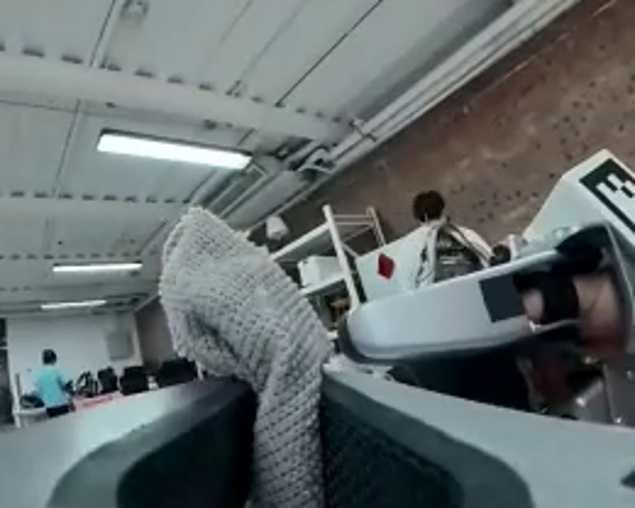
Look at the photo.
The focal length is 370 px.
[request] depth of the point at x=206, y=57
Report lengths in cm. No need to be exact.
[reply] 243cm
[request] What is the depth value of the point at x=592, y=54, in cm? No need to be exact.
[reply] 201cm
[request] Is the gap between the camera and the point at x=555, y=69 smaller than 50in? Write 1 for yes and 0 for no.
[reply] 0
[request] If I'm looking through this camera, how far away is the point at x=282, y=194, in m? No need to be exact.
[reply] 3.54m
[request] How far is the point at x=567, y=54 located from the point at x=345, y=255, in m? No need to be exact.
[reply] 2.23m
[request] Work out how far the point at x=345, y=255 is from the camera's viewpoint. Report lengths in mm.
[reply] 3019mm
